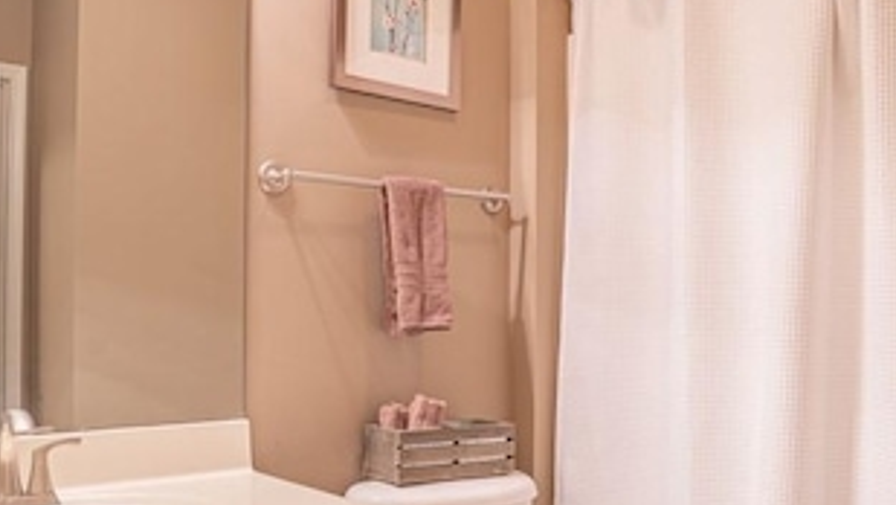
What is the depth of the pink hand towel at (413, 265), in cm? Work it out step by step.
Edges: (411, 177), (421, 332)
Actual span ≈ 33.4 cm
Apparent span = √((421 - 411)² + (332 - 177)²) = 155 px
Focal length ≈ 880 px
Depth = focal length × actual span / apparent span = 880 × 33.4 / 155 = 189.6 cm
